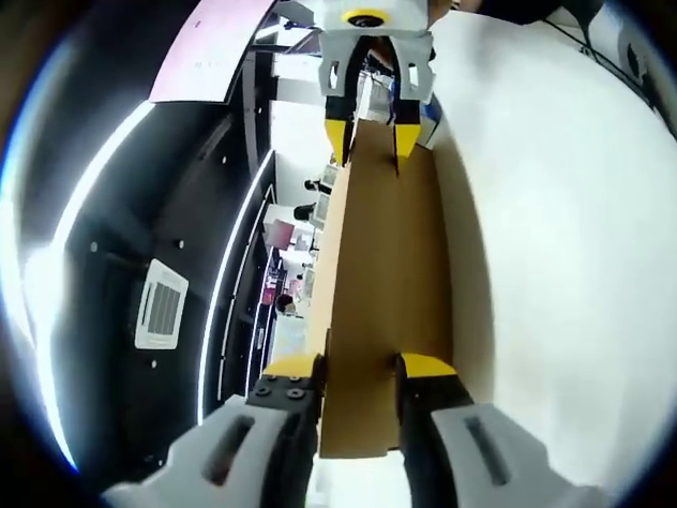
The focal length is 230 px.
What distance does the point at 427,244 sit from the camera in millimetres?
165

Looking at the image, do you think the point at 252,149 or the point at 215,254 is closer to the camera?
the point at 215,254

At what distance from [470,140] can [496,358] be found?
0.177 meters

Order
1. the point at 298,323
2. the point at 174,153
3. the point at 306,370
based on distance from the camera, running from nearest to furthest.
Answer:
the point at 306,370, the point at 298,323, the point at 174,153

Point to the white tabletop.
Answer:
(565,254)

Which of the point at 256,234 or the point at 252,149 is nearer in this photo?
the point at 252,149

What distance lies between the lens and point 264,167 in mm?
4965

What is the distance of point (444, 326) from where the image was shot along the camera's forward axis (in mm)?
141

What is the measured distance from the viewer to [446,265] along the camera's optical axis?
0.165 metres

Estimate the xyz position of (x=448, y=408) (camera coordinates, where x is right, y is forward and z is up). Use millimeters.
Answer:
(37, 58, -54)

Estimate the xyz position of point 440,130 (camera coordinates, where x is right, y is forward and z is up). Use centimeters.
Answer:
(11.9, 21.9, 14.8)

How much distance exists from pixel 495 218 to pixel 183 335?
384.4 cm

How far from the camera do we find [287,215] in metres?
5.315

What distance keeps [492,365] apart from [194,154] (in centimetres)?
353.3

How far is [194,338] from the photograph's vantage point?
3.027 m

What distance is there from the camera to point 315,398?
7.7 cm

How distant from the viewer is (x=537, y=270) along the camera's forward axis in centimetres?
8.4

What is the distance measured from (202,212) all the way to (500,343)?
3.780 metres
